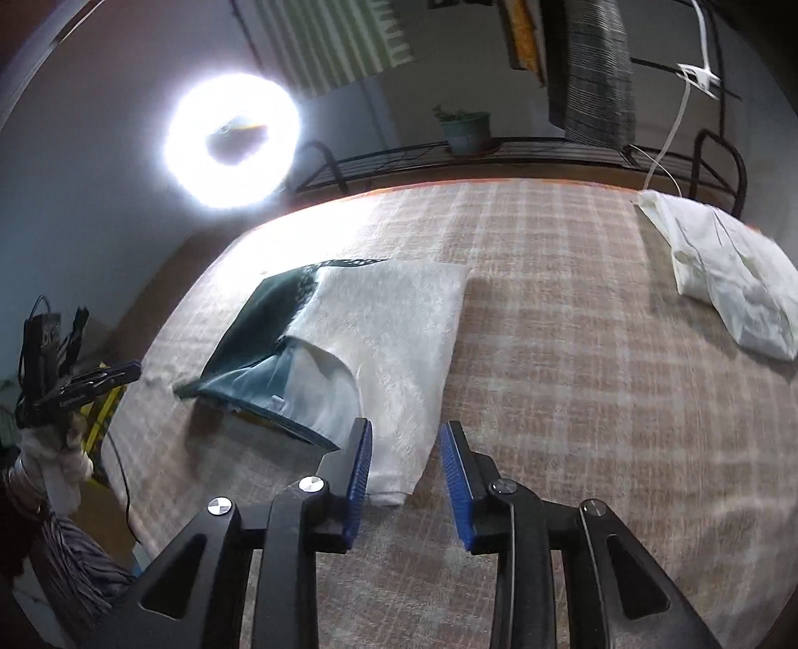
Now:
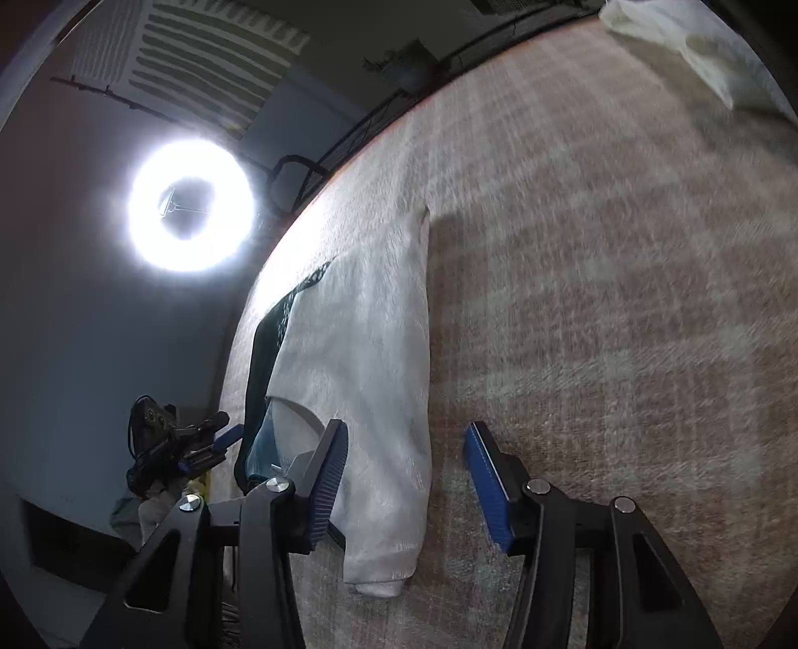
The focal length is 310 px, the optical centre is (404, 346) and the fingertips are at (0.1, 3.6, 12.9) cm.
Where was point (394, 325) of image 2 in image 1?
[432, 334]
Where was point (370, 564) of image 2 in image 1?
[386, 480]
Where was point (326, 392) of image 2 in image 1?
[354, 351]
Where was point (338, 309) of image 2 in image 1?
[378, 300]
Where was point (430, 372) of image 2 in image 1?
[449, 367]
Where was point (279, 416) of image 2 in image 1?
[299, 357]
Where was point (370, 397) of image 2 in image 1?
[401, 371]
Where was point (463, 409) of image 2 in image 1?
[471, 392]
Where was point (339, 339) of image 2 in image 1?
[374, 321]
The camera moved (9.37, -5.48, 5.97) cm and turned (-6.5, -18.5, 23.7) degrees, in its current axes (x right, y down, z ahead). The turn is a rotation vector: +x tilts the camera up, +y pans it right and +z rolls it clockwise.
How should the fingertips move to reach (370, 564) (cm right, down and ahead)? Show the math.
Same point in image 1: (386, 480)
Lens distortion: large, but it has little effect on this depth
With the camera's turn undone = (386, 480) rotated by (6.5, 18.5, -23.7) degrees = (534, 423)
Parallax in x = 534 - 370 = 164 px
Pixels from centre = 534 - 404 = 130 px
Depth = (focal length * move right - pixels from centre * move ahead) / parallax = (310 * 9.37 - 130 * 5.97) / 164 = (2904.7 - 776.1) / 164 = 2128.6 / 164 = 13.0 cm
Right of the camera ≈ -1.7 cm
Down from the camera ≈ 11.2 cm
Offset = (right, down, depth) - fingertips = (-1.7, 11.2, 13.0) - (0.1, 3.6, 12.9) = (-1.8, 7.6, 0.1) cm
Between the fingers? no
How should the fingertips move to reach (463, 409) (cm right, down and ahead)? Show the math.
Same point in image 1: (471, 392)
Lens distortion: small
With the camera's turn undone = (471, 392) rotated by (6.5, 18.5, -23.7) degrees = (592, 304)
Parallax in x = 592 - 463 = 129 px
Pixels from centre = 592 - 404 = 188 px
Depth = (focal length * move right - pixels from centre * move ahead) / parallax = (310 * 9.37 - 188 * 5.97) / 129 = (2904.7 - 1122.36) / 129 = 1782.34 / 129 = 13.8 cm
Right of the camera = (x - centre x) * depth / focal length = (463 - 404) * 13.8 / 310 = 2.6 cm
Down from the camera = (y - centre y) * depth / focal length = (409 - 346) * 13.8 / 310 = 2.8 cm
Offset = (right, down, depth) - fingertips = (2.6, 2.8, 13.8) - (0.1, 3.6, 12.9) = (2.5, -0.8, 0.9) cm
Between the fingers? maybe
